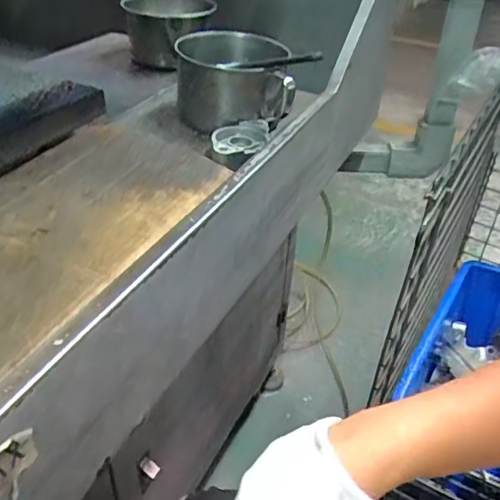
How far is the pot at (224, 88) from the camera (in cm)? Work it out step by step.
Edges: (177, 81), (294, 82)
Physical size ≈ 14.3 cm
Size in pixels = sqrt((294 - 177)^2 + (82 - 81)^2) = 117 px
Focal length ≈ 530 px
Depth = focal length * physical size / size in pixels = 530 * 14.3 / 117 = 64.8 cm
